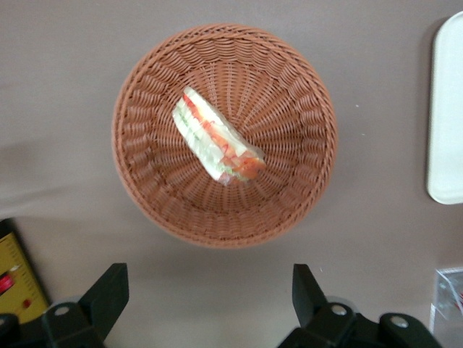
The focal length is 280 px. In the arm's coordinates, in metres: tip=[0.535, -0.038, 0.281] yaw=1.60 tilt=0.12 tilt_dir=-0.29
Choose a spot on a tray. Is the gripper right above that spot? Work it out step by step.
Tray: pixel (445, 117)
Where the gripper would land: (230, 162)
Error right in the image ≈ 0.308 m
Error up in the image ≈ 0.065 m
Image right, in the arm's axes = (cos(yaw), sin(yaw)) = (cos(1.60), sin(1.60)) = (-0.029, 1.000)
Image up, in the arm's axes = (-sin(yaw), cos(yaw)) = (-1.000, -0.029)
Move = error right × image right + error up × image up = 0.308 × (-0.029, 1.000) + 0.065 × (-1.000, -0.029) = (-0.074, 0.306) m
Target = tip + move = (0.535, -0.038) + (-0.074, 0.306) = (0.461, 0.268) m
Distance to move = √((-0.074)² + 0.306²) = 0.315 m
Lined up (within 0.02 m)? 0.315 ≥ 0.02, so no
